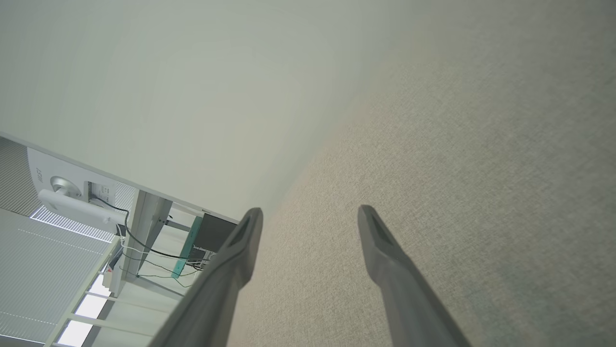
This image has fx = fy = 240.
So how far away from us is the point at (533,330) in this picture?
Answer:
10.5cm.
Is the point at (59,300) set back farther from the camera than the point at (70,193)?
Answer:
Yes.
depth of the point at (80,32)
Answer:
55.0cm.
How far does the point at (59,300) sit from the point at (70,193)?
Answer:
173.9cm.
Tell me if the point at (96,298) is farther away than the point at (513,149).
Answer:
Yes.
